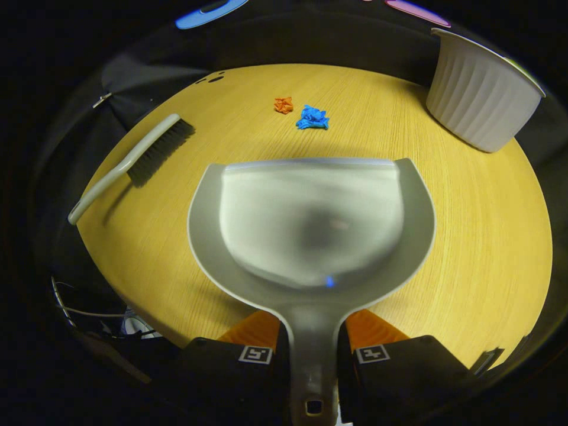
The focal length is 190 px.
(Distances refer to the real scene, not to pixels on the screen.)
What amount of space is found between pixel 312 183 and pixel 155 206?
0.708 feet

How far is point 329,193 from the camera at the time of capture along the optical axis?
172mm

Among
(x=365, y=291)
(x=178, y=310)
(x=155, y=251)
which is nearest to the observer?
(x=365, y=291)

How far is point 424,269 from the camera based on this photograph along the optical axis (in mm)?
132

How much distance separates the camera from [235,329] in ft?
0.304

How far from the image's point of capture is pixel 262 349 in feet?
0.222

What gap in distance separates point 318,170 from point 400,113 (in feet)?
0.727

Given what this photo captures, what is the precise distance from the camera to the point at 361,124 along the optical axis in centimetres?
22.7

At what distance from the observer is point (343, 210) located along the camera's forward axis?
0.165 metres

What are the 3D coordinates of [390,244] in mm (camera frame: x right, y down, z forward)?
(92, 31, 144)

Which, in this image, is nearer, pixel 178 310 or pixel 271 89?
pixel 178 310

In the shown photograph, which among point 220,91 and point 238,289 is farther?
point 220,91

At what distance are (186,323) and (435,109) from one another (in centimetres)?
50.3

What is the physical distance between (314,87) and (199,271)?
0.407 m

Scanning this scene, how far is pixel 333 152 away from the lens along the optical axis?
0.687 ft

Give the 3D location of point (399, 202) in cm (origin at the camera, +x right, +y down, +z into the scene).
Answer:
(10.9, -1.2, 15.5)

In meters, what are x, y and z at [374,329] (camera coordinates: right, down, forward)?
(0.050, 0.078, 0.081)

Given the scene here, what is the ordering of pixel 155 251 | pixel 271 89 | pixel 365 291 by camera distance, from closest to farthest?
pixel 365 291 < pixel 155 251 < pixel 271 89

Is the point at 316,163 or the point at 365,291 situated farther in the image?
the point at 316,163

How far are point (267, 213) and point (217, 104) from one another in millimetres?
339

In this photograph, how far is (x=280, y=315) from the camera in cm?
10.5

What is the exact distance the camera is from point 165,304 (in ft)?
0.526

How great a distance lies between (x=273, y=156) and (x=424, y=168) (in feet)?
0.619
